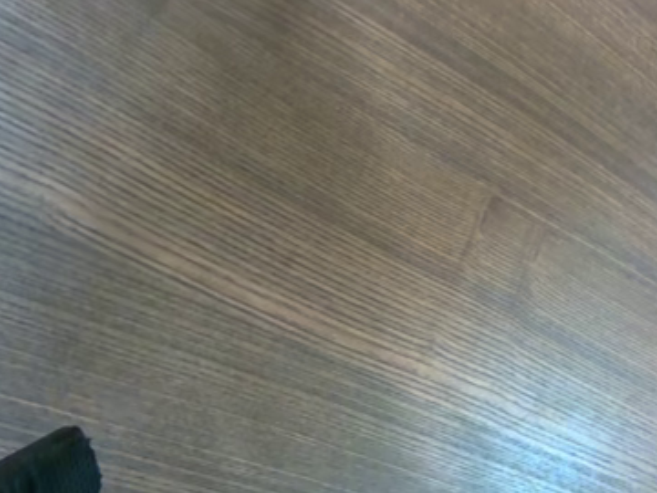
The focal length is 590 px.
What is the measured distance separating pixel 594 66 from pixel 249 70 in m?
0.191

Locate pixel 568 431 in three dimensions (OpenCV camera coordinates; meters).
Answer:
(0.123, 0.095, 0.290)

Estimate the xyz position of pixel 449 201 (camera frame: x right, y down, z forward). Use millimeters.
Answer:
(57, -21, 272)

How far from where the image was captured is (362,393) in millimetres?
251

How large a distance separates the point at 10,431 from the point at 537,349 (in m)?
0.223

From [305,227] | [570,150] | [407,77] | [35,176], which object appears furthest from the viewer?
[570,150]

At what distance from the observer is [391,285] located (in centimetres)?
25.9

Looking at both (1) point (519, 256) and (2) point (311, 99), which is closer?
(2) point (311, 99)

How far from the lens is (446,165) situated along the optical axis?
0.273 metres

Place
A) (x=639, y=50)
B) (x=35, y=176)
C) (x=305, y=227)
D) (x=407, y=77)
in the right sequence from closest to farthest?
1. (x=35, y=176)
2. (x=305, y=227)
3. (x=407, y=77)
4. (x=639, y=50)

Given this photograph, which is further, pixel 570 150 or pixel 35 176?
pixel 570 150

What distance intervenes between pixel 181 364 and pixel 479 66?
0.628ft

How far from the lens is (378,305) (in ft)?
0.840

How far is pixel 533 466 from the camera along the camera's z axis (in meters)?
0.281

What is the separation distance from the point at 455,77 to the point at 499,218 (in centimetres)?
7.0

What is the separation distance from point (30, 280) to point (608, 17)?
1.021 feet

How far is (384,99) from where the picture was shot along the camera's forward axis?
26.3 centimetres

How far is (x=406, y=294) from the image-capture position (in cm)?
26.1

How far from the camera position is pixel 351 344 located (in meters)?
0.251

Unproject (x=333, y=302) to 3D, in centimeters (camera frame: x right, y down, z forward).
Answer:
(0.3, 2.3, 24.9)

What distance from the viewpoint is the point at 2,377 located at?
20.7 cm

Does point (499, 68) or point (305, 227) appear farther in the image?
point (499, 68)

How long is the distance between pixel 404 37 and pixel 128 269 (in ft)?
0.510
